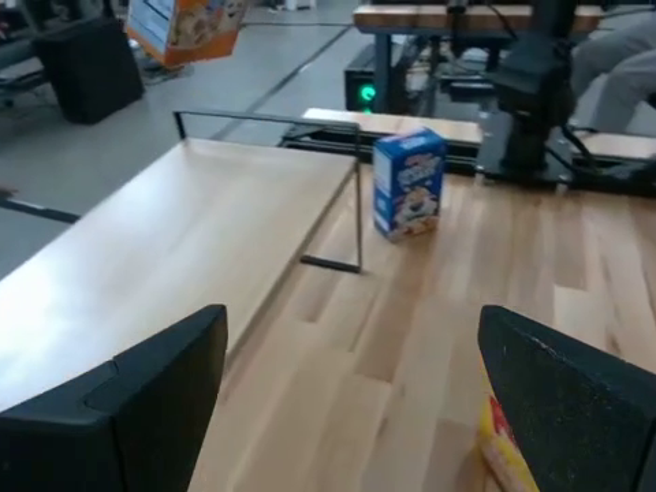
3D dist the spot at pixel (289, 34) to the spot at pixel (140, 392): 5.1 m
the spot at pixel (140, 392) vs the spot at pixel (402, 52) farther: the spot at pixel (402, 52)
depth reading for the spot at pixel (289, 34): 4.7 m
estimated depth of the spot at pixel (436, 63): 2.8 m
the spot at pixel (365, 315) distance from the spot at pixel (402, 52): 1.7 m
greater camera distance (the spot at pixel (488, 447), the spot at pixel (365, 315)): the spot at pixel (365, 315)
